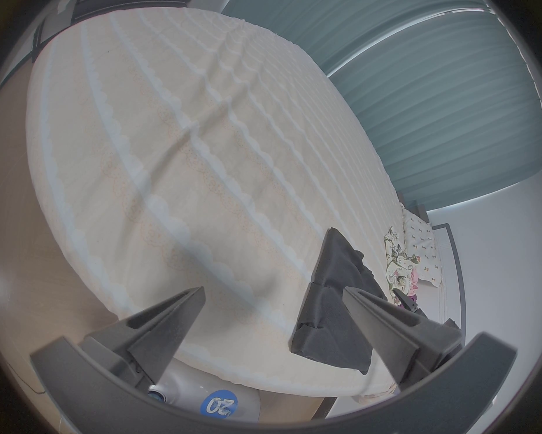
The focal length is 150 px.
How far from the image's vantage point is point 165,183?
12.2cm

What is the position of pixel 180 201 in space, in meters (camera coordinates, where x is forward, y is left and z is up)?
(0.128, 0.084, 0.015)

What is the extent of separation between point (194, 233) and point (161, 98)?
171 mm

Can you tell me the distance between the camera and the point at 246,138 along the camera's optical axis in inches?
7.86

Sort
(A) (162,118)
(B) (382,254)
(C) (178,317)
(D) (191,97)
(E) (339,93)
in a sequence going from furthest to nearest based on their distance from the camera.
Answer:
(E) (339,93), (B) (382,254), (D) (191,97), (A) (162,118), (C) (178,317)

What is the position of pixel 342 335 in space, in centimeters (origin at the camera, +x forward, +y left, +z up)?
(19.9, -12.0, -20.0)

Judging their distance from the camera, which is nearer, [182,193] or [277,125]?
[182,193]

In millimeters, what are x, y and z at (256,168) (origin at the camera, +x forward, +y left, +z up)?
(198, 20, 65)

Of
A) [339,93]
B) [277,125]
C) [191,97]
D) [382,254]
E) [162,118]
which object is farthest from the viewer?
[339,93]

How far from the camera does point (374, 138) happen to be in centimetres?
119.7

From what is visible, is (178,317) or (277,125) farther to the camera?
(277,125)

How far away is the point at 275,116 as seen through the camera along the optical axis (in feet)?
0.849

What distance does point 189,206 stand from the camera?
0.434 feet

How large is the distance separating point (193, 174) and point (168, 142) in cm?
4.6

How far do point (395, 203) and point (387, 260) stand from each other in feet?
2.470

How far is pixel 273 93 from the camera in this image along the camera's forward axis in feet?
0.921

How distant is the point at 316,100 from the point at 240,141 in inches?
17.73

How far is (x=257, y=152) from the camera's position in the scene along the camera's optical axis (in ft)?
0.675

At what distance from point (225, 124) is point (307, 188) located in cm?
16.5

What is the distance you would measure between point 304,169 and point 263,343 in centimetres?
27.1

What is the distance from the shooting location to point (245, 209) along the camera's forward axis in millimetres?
172

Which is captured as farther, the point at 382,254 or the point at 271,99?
the point at 382,254

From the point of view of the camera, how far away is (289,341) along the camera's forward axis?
0.515 ft
